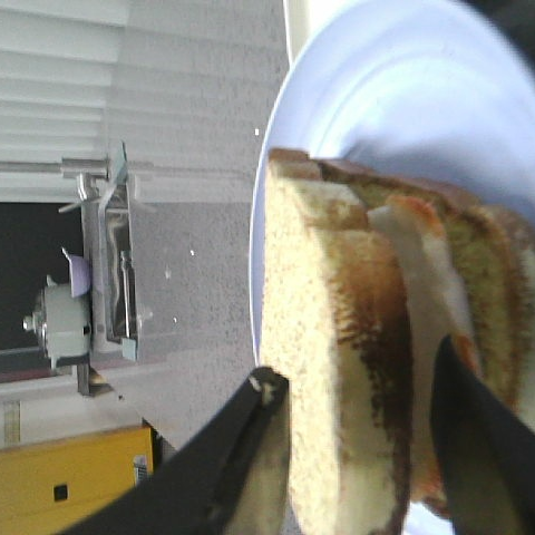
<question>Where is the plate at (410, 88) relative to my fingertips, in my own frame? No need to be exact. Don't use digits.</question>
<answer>right by twenty millimetres, up by fifty-seven millimetres, forward by one hundred nineteen millimetres</answer>
